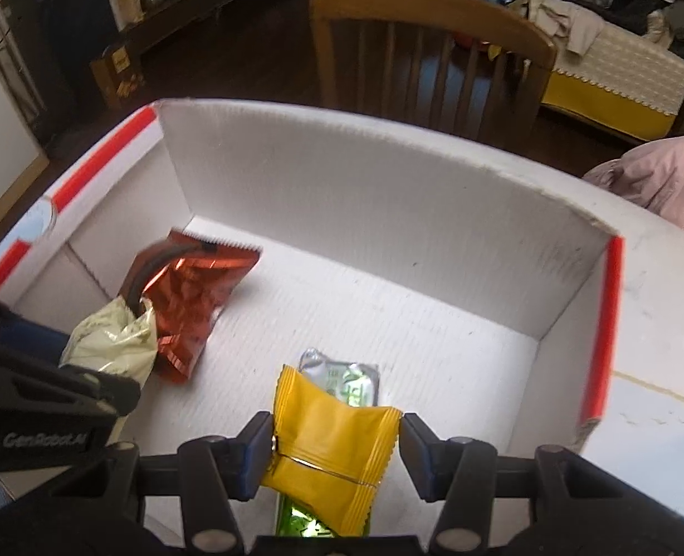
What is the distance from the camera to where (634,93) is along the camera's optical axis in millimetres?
1247

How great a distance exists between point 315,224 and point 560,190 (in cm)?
22.7

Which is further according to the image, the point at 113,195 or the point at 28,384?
the point at 113,195

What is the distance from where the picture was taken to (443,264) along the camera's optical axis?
0.785 ft

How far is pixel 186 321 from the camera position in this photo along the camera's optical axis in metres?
0.220

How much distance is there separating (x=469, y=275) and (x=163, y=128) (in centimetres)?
21.7

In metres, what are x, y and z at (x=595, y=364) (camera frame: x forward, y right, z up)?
(0.132, 0.095, -0.030)

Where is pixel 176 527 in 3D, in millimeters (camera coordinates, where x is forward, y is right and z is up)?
(187, -93, -136)

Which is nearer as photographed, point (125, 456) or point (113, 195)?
point (125, 456)

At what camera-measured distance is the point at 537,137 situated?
153.2 cm

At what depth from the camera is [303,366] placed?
0.750 ft

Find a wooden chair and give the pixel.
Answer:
(431, 57)

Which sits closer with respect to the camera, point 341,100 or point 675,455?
point 675,455

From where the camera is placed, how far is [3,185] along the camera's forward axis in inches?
57.53

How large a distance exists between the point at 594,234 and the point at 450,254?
0.084m

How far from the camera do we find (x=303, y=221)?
0.873 ft

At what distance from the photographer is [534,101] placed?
0.631m

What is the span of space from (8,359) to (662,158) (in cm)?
67.3

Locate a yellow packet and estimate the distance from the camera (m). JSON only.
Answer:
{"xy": [331, 453], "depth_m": 0.135}
